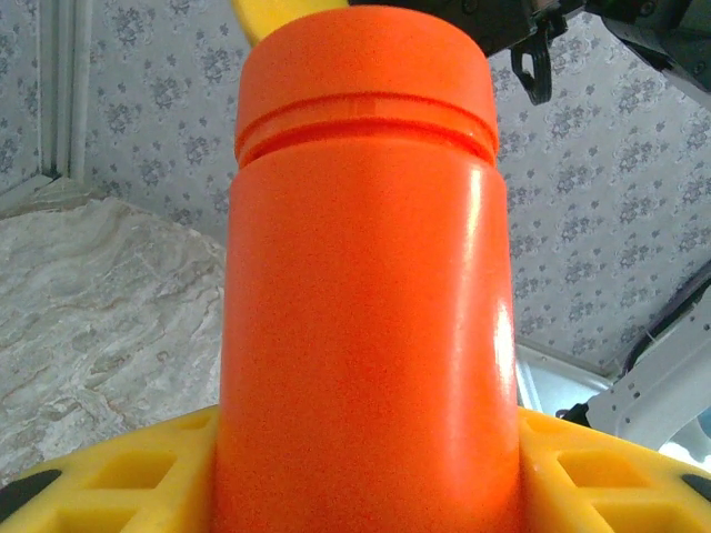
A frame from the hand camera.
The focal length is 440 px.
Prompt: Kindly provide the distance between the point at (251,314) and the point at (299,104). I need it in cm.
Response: about 3.2 cm

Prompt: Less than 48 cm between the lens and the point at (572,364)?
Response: no

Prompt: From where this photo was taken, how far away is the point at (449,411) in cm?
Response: about 5.9 cm

